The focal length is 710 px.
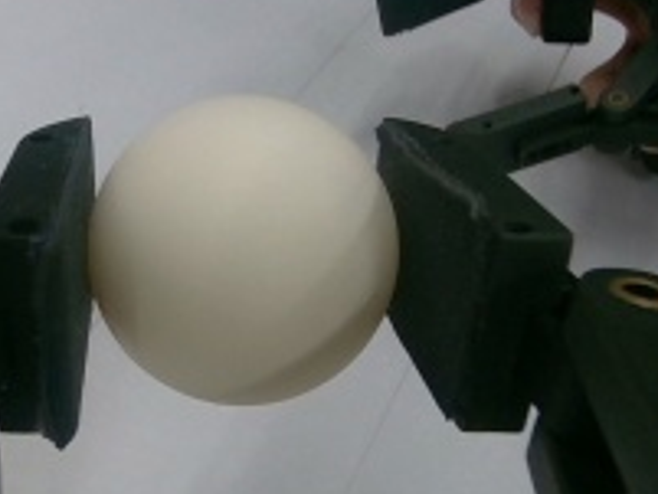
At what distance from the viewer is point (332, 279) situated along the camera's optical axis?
0.097m

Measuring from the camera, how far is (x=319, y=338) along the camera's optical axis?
0.321ft

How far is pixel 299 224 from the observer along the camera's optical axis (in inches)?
3.72

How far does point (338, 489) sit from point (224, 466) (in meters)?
0.035

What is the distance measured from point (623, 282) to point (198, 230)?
0.163ft

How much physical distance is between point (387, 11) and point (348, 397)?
153 mm

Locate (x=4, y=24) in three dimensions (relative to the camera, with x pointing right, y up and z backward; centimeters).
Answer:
(-13.9, 9.7, -28.6)

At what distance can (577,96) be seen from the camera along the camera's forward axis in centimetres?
23.2

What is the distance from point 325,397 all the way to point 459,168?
14.5cm

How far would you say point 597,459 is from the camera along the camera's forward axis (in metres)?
0.082

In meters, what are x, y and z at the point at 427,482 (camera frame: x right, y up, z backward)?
(0.028, -0.071, -0.225)

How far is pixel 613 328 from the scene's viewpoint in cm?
7.8

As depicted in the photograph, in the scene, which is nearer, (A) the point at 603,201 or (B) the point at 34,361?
(B) the point at 34,361

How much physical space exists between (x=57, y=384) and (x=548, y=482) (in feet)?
0.186

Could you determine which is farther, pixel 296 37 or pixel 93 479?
pixel 296 37

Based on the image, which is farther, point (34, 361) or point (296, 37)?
point (296, 37)

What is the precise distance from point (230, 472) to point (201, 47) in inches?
7.60

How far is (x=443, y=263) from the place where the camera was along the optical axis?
3.75 inches

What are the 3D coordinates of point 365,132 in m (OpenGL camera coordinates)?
(0.014, 0.049, -0.313)

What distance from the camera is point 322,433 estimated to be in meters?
0.223

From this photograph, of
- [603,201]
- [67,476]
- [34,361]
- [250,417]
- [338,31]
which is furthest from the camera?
[338,31]

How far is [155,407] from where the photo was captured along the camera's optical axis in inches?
8.25

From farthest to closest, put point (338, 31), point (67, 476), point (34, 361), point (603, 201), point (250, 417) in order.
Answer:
point (338, 31), point (603, 201), point (250, 417), point (67, 476), point (34, 361)
